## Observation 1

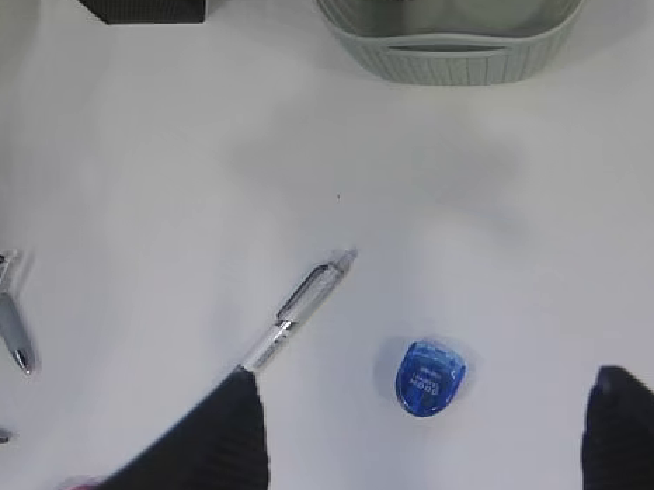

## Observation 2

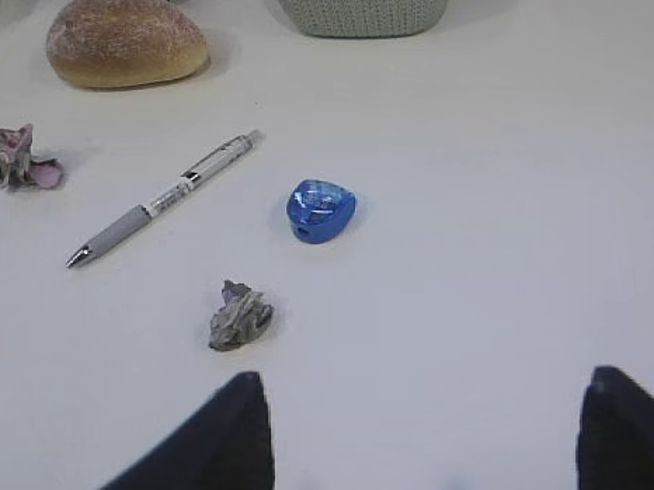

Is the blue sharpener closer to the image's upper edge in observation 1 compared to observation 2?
no
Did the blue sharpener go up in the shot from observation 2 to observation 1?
no
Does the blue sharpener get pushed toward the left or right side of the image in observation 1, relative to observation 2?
right
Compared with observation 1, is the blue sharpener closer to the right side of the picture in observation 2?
no
